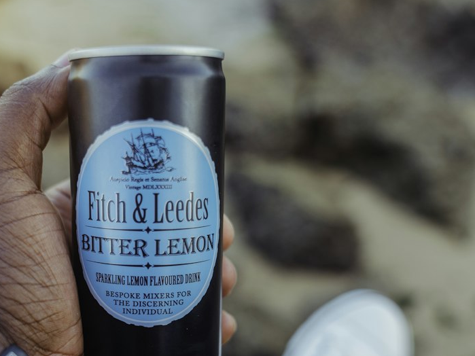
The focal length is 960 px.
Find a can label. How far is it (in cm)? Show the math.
Location: (147, 221)
Endpoints: (147, 121), (149, 325)
Size in the image = sqrt((149 - 147)^2 + (325 - 121)^2) = 204 px
Physical size ≈ 7.1 cm
Depth = focal length * physical size / size in the image = 960 * 7.1 / 204 = 33.4 cm
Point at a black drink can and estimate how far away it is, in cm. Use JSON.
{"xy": [148, 211], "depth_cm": 32.9}
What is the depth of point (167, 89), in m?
0.322
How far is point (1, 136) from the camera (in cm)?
35.6
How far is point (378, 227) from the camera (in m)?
0.750
